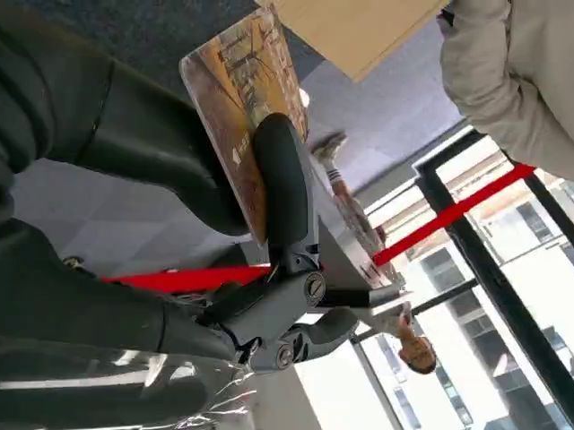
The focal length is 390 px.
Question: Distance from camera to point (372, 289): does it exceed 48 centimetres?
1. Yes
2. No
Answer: 1

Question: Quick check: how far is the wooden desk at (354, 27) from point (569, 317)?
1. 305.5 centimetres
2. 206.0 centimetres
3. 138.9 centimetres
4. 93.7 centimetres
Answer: 1

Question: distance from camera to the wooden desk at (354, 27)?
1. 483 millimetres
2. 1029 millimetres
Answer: 1

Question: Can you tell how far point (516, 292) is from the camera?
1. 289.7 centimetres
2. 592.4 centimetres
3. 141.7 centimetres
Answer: 1

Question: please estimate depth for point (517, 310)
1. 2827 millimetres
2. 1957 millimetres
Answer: 1

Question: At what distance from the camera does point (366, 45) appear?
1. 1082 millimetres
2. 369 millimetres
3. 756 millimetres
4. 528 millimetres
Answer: 4

